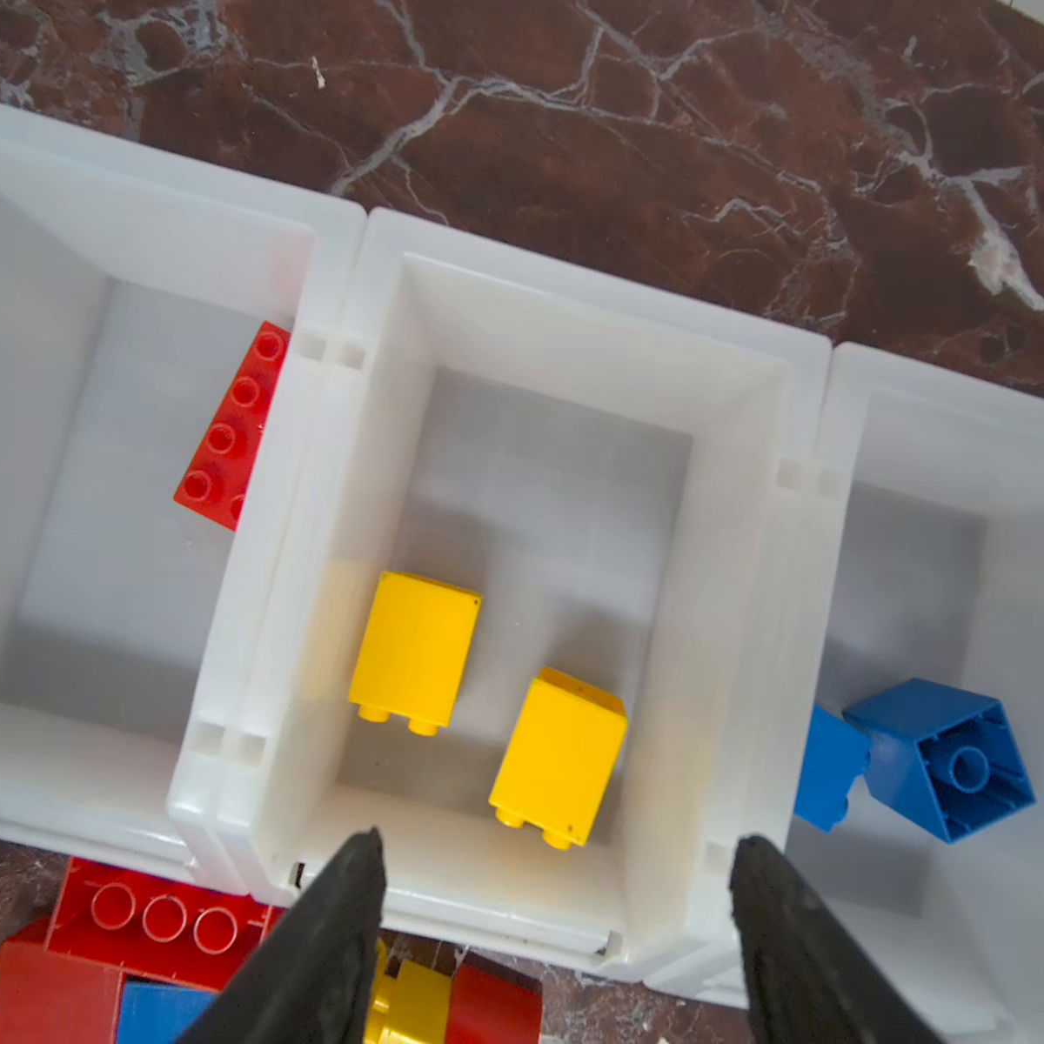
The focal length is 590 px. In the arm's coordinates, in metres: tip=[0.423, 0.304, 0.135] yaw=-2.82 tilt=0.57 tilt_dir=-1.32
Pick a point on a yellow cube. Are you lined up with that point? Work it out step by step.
Yellow cube: at (568, 733)
Going straight down, the gripper lands at: (532, 729)
Gap right in the picture ≈ 0.012 m
Gap up in the picture ≈ -0.002 m
Picture right, in the arm's axes = (cos(yaw), sin(yaw)) = (cos(-2.82), sin(-2.82)) = (-0.949, -0.316)
Picture up, in the arm's axes = (-sin(yaw), cos(yaw)) = (0.316, -0.949)
Move = gap right * picture right + gap up * picture up = 0.012 * (-0.949, -0.316) + (-0.002) * (0.316, -0.949) = (-0.012, -0.002) m
New position = tip + move = (0.423, 0.304) + (-0.012, -0.002) = (0.411, 0.302) m
Distance to move = sqrt((-0.012)^2 + (-0.002)^2) = 0.012 m
Lined up (within 0.02 m)? 0.012 < 0.02, so yes
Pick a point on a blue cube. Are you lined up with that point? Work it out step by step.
Blue cube: at (946, 766)
Going straight down, the gripper lands at: (532, 729)
Gap right in the picture ≈ 0.129 m
Gap up in the picture ≈ -0.011 m
Picture right, in the arm's axes = (cos(yaw), sin(yaw)) = (cos(-2.82), sin(-2.82)) = (-0.949, -0.316)
Picture up, in the arm's axes = (-sin(yaw), cos(yaw)) = (0.316, -0.949)
Move = gap right * picture right + gap up * picture up = 0.129 * (-0.949, -0.316) + (-0.011) * (0.316, -0.949) = (-0.126, -0.030) m
New position = tip + move = (0.423, 0.304) + (-0.126, -0.030) = (0.297, 0.274) m
Distance to move = sqrt((-0.126)^2 + (-0.030)^2) = 0.130 m
Lined up (within 0.02 m)? 0.130 >= 0.02, so no
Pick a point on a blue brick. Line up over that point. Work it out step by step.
Blue brick: at (157, 1009)
Going straight down, the gripper lands at: (532, 729)
Gap right in the picture ≈ -0.119 m
Gap up in the picture ≈ -0.085 m
Picture right, in the arm's axes = (cos(yaw), sin(yaw)) = (cos(-2.82), sin(-2.82)) = (-0.949, -0.316)
Picture up, in the arm's axes = (-sin(yaw), cos(yaw)) = (0.316, -0.949)
Move = gap right * picture right + gap up * picture up = -0.119 * (-0.949, -0.316) + (-0.085) * (0.316, -0.949) = (0.086, 0.118) m
New position = tip + move = (0.423, 0.304) + (0.086, 0.118) = (0.509, 0.422) m
Distance to move = sqrt(0.086^2 + 0.118^2) = 0.146 m
Lined up already (within 0.02 m)? 0.146 >= 0.02, so no
